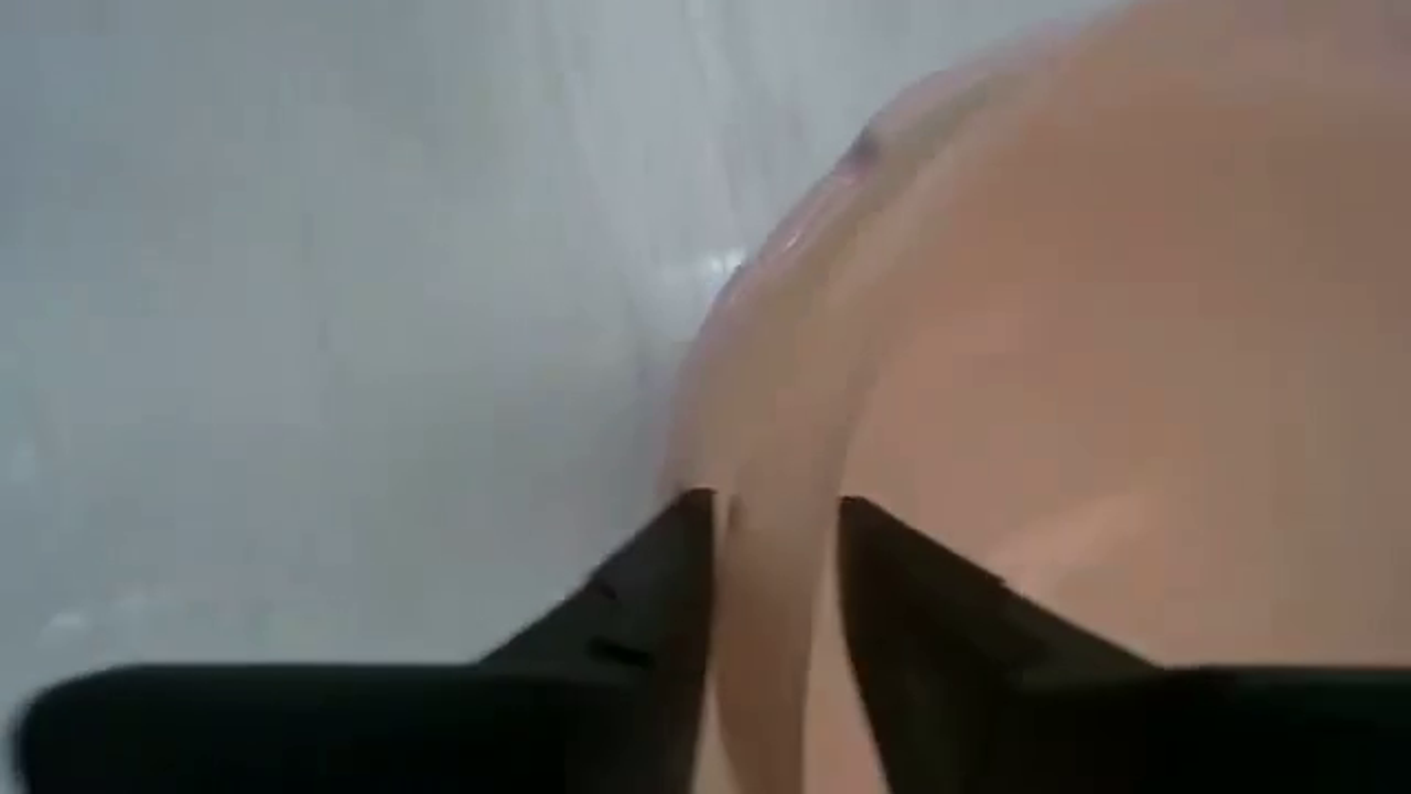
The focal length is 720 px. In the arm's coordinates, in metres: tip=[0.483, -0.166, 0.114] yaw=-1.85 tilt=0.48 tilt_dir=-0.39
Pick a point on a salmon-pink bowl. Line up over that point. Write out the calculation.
Salmon-pink bowl: at (1103, 331)
Where the gripper would land: (745, 509)
Error right in the picture ≈ 0.067 m
Error up in the picture ≈ 0.036 m
Picture right, in the arm's axes = (cos(yaw), sin(yaw)) = (cos(-1.85), sin(-1.85)) = (-0.276, -0.961)
Picture up, in the arm's axes = (-sin(yaw), cos(yaw)) = (0.961, -0.276)
Move = error right × picture right + error up × picture up = 0.067 × (-0.276, -0.961) + 0.036 × (0.961, -0.276) = (0.016, -0.074) m
Goal = tip + move = (0.483, -0.166) + (0.016, -0.074) = (0.499, -0.240) m
Distance to move = √(0.016² + (-0.074)²) = 0.076 m
Lined up to begin with (within 0.02 m)? 0.076 ≥ 0.02, so no
